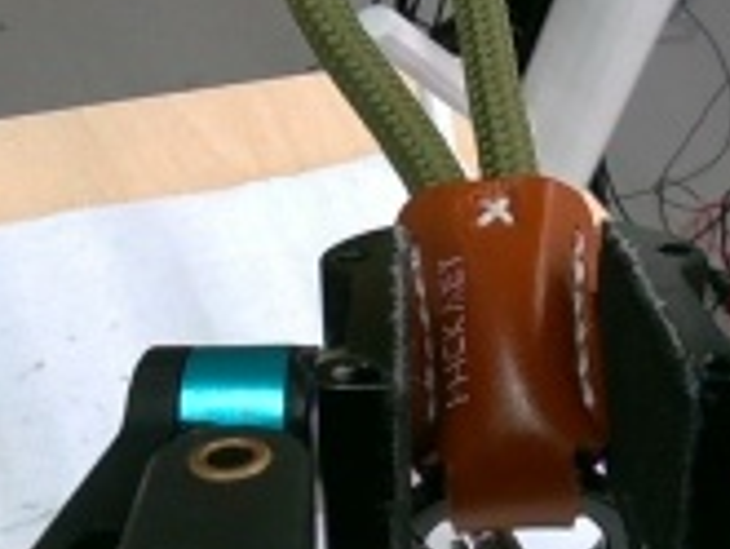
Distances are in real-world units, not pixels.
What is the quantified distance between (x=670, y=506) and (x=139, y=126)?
0.436 meters

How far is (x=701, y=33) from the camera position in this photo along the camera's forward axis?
1978mm

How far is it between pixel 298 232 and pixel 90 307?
0.098 m

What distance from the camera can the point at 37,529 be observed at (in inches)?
12.37

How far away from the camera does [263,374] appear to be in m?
0.088

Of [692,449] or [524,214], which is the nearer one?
[692,449]

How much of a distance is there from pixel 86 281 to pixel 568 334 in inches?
12.36

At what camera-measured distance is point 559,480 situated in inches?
3.92

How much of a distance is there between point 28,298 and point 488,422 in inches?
12.32

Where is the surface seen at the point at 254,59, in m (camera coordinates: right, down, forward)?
(-0.183, -0.360, 1.687)

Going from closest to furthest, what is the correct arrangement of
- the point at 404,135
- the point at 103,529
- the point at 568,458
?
the point at 103,529, the point at 568,458, the point at 404,135

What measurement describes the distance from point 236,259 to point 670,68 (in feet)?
5.382

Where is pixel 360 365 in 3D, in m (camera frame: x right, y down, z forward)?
(0.000, 0.008, 0.087)

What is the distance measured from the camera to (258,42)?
172.8cm

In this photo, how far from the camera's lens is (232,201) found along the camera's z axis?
0.439 metres

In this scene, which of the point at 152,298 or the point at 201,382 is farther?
the point at 152,298

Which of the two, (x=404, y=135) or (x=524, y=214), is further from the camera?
(x=404, y=135)

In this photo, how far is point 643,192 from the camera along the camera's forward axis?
1594 millimetres

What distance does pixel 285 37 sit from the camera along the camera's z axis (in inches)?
68.78

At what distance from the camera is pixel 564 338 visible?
0.105 m

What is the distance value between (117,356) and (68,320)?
25mm

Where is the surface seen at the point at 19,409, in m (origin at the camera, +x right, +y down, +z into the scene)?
(-0.121, 0.048, 0.345)

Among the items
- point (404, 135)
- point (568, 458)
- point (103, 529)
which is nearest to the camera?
point (103, 529)
